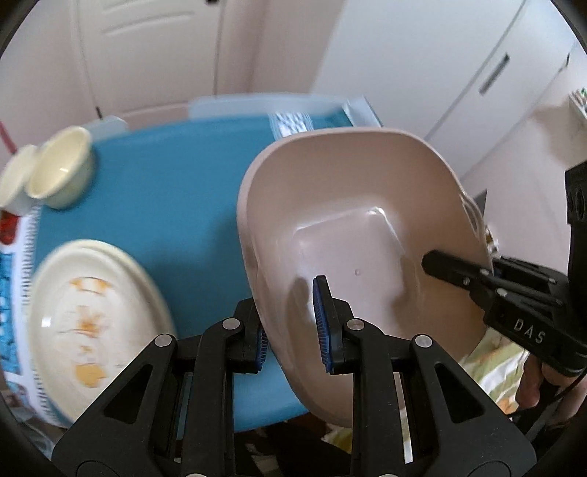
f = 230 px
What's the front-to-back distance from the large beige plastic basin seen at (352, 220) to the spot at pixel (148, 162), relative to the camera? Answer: 121 millimeters
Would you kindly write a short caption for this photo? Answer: A black gripper holds a beige basin above a blue table with pale dishes on the left.
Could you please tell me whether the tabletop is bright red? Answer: No, the tabletop is blue.
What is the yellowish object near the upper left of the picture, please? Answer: A pale yellow cup-like container
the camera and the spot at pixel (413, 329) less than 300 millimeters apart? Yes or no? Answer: yes
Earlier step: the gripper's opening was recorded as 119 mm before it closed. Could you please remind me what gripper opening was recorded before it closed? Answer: The recorded gripper opening was 119 mm.
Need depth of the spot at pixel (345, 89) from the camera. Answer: 402 millimeters
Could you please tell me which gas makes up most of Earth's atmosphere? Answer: Nitrogen makes up most of Earth's atmosphere.
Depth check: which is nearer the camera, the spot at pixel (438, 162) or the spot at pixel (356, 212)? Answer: the spot at pixel (438, 162)
